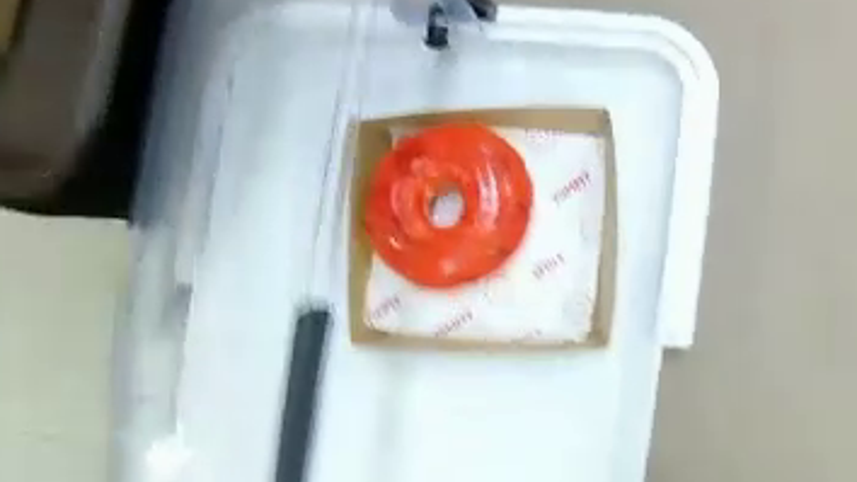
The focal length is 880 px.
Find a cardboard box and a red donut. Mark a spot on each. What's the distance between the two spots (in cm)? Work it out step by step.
Cardboard box: at (386, 134), depth: about 48.2 cm
Red donut: at (468, 161), depth: about 46.6 cm
Gap in the image plane: about 5.0 cm
Depth gap = 48.2 - 46.6 = 1.6 cm
Straight-line distance = sqrt(gap in the image plane^2 + depth gap^2) = sqrt(5.0^2 + 1.6^2) = 5.2 cm
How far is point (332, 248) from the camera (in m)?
0.320
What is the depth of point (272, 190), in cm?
32.4
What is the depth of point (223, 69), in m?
0.341
